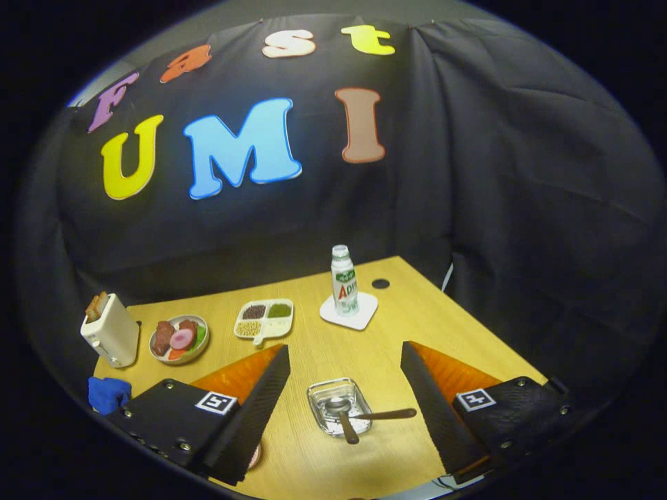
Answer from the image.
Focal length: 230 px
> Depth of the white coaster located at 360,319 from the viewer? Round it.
Maybe 50 centimeters.
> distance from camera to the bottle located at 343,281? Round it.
47 centimeters from the camera.
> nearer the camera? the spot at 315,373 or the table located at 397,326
It's the spot at 315,373.
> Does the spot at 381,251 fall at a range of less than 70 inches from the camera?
Yes.
